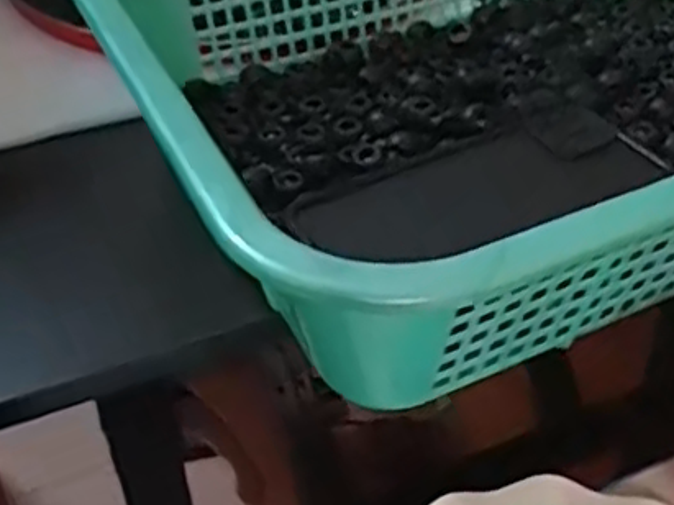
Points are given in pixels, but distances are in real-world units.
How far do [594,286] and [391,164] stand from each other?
12.4 cm

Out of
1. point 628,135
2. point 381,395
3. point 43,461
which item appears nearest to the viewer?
point 381,395

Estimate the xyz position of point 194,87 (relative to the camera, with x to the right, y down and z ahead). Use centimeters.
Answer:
(-7.4, -8.7, 49.0)

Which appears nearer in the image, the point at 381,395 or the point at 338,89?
the point at 381,395

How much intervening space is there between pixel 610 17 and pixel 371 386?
32.1 cm

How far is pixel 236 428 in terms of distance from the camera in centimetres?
59.7

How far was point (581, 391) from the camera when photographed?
62.2 cm

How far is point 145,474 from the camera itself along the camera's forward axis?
2.003ft

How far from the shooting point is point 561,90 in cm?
45.7

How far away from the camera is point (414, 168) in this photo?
422mm

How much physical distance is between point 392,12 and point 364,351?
294 millimetres

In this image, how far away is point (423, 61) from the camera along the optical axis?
0.493 meters

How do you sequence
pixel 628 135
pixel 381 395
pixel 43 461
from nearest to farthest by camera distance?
pixel 381 395, pixel 628 135, pixel 43 461

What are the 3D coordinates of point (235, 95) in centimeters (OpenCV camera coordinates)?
(-5.2, -8.1, 48.4)

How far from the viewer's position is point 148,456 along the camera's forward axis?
0.599 metres

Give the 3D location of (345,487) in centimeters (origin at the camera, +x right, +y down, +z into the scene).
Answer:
(0.6, 15.4, 61.2)

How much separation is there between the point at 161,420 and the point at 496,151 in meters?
0.276

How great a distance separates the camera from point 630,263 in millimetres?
332

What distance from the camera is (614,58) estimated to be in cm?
49.4

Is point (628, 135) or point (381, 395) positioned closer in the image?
point (381, 395)

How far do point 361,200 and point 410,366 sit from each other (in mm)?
114

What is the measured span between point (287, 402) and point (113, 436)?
117mm
